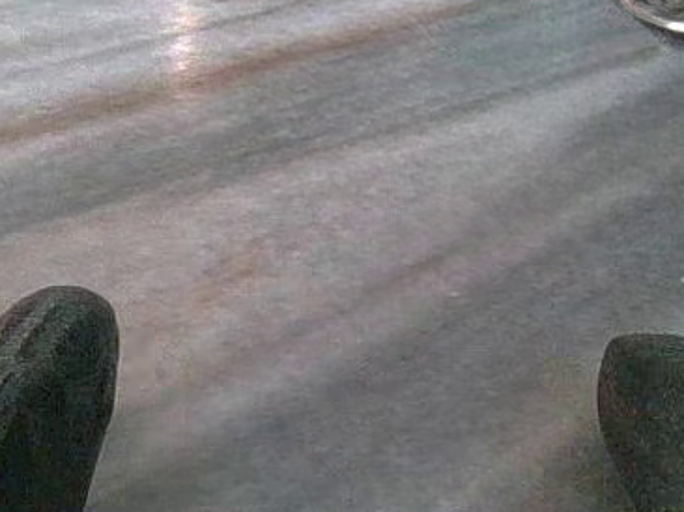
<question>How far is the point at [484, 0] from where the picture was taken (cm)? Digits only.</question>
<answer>18.1</answer>
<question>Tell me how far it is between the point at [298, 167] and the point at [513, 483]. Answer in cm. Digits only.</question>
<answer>6.6</answer>
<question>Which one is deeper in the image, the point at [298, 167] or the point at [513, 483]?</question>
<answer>point at [298, 167]</answer>
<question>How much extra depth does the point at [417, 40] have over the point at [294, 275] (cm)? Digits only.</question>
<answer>5.1</answer>
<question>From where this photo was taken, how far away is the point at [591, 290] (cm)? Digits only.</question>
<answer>11.8</answer>
